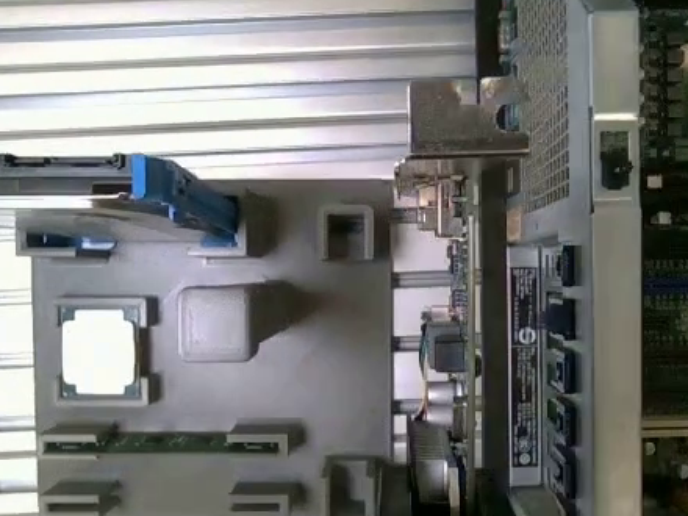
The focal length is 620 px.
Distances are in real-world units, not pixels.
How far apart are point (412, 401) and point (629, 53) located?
0.789 feet

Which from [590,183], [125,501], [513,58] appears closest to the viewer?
[590,183]

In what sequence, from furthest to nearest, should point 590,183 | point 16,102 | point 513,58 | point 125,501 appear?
1. point 16,102
2. point 125,501
3. point 513,58
4. point 590,183

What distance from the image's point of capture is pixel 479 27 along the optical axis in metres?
0.362

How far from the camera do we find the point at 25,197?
0.235 metres

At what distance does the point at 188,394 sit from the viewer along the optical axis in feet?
1.243

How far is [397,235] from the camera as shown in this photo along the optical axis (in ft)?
1.251

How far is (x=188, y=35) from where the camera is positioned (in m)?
0.392

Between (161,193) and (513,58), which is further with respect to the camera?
(513,58)

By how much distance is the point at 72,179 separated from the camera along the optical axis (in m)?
0.234

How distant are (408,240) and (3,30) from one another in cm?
28.1

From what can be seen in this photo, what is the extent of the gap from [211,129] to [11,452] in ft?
0.788

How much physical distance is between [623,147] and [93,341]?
11.98 inches

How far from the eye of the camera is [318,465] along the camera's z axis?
0.373m

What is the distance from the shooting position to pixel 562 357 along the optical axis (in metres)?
0.235

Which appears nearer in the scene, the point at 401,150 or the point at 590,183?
the point at 590,183

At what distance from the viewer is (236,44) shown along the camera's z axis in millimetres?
389

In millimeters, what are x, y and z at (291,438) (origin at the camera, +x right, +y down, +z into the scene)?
(-31, 109, 370)

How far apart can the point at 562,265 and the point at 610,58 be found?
0.256ft

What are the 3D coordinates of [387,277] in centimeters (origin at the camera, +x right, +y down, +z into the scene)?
(2.7, 1.2, 37.7)

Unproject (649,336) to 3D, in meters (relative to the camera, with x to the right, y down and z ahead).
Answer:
(0.180, 0.046, 0.346)

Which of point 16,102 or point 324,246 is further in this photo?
point 16,102

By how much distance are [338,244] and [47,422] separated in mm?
210
